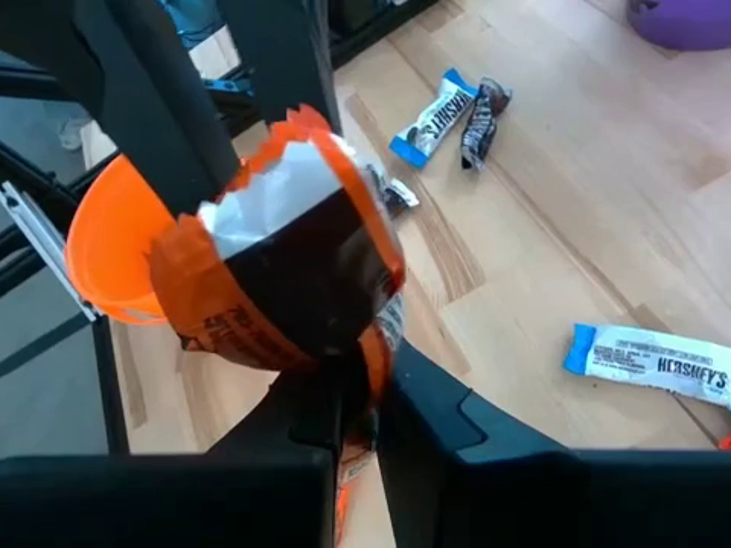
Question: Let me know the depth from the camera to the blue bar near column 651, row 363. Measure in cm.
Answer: approximately 28.9 cm

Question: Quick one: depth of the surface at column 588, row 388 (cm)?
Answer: approximately 30.9 cm

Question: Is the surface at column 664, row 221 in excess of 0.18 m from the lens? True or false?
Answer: true

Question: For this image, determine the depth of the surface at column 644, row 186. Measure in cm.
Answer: approximately 35.0 cm

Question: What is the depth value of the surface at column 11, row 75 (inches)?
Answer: approximately 14.5 in

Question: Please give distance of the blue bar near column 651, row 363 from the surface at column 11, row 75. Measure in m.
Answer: approximately 0.495 m

